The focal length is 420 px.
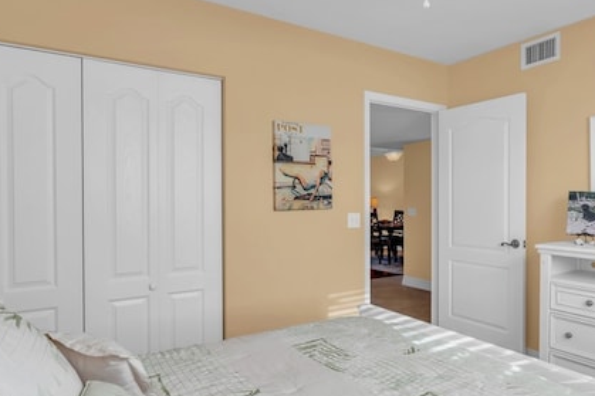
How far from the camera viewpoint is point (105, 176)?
2584mm

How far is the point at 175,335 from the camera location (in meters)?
2.74

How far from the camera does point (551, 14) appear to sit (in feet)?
9.12

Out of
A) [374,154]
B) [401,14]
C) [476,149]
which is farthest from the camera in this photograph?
[374,154]

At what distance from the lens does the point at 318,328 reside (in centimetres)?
201

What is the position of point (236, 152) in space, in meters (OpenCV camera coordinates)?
(-0.40, -0.31, 2.94)

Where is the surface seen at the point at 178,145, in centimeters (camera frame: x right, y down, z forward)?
(-74, -33, 278)

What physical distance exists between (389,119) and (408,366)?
4.62 meters

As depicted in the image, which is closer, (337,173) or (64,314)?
(64,314)

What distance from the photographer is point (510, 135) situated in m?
3.20

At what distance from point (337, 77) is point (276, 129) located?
0.72m

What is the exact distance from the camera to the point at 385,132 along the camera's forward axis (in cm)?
660

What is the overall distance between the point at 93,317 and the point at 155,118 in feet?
4.01

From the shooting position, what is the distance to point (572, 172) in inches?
114

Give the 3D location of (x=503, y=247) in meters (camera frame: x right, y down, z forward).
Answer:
(1.66, 0.40, 3.23)

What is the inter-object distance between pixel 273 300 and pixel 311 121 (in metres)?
1.36

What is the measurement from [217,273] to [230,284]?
116 millimetres

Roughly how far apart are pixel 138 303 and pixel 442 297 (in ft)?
8.28

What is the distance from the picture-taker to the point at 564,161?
2.95 meters

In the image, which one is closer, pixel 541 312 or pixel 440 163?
pixel 541 312

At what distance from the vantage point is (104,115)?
8.49 feet

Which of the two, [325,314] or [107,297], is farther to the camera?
[325,314]

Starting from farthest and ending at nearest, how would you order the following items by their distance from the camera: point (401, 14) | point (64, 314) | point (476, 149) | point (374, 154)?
point (374, 154) > point (476, 149) > point (401, 14) > point (64, 314)
